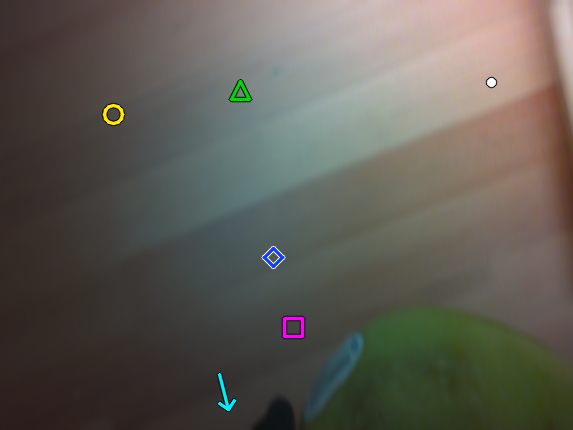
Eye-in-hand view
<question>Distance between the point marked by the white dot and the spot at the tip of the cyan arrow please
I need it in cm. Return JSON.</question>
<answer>{"result_cm": 22.3}</answer>
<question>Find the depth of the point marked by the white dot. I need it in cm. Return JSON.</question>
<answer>{"result_cm": 27.8}</answer>
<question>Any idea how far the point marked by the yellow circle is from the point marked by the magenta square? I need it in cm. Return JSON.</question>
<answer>{"result_cm": 14.9}</answer>
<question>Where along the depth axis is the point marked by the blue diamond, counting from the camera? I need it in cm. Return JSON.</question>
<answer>{"result_cm": 29.3}</answer>
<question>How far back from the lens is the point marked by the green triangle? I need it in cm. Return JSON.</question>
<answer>{"result_cm": 28.3}</answer>
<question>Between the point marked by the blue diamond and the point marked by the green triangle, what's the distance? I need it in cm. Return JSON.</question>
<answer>{"result_cm": 9.0}</answer>
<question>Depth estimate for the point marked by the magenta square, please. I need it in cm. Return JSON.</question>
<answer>{"result_cm": 29.7}</answer>
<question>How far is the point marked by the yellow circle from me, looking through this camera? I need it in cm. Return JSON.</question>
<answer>{"result_cm": 28.7}</answer>
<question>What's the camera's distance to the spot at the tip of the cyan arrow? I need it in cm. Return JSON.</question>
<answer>{"result_cm": 30.2}</answer>
